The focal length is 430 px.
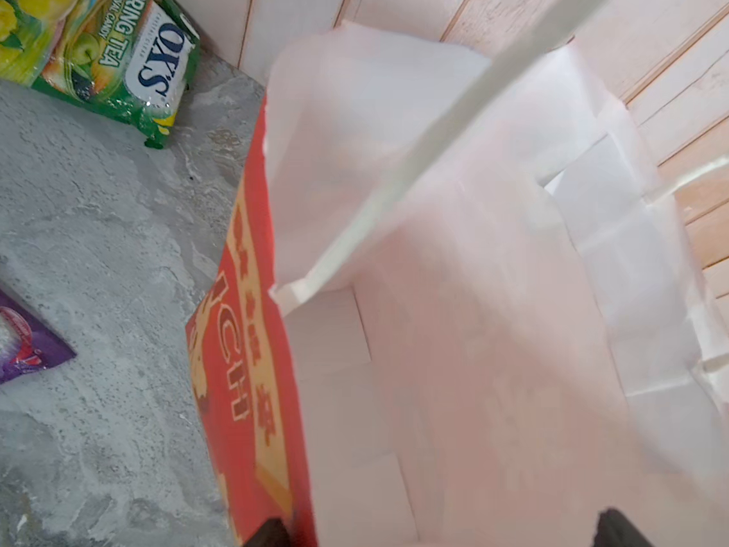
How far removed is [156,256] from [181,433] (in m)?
0.121

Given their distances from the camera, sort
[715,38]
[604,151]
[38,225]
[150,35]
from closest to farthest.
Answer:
[604,151] < [715,38] < [38,225] < [150,35]

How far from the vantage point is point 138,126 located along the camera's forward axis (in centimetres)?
36.8

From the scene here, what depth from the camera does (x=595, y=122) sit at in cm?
16.5

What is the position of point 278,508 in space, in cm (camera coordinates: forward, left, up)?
(7.6, 1.4, -3.8)

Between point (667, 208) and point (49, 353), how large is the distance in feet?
1.157

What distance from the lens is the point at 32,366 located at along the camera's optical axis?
29.5 centimetres

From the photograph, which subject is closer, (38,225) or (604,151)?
(604,151)

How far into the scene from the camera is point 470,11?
318 mm

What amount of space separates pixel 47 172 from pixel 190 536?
253 millimetres

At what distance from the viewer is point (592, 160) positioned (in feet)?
0.560

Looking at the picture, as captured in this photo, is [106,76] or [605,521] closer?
[605,521]

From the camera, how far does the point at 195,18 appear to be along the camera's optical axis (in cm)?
41.6

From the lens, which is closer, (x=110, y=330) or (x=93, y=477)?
(x=93, y=477)

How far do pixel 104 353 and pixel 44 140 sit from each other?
0.152 metres

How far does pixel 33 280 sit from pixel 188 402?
4.74 inches

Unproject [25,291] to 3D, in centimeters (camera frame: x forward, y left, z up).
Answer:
(31.9, 21.0, -1.2)

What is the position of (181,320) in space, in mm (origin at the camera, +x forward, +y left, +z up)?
(342, 128, -33)

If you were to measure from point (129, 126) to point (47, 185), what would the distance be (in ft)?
0.233

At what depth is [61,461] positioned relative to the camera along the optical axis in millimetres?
291

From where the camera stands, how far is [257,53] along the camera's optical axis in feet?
1.373

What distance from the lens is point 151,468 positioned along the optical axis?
0.994ft

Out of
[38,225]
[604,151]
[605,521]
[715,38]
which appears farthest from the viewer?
[38,225]
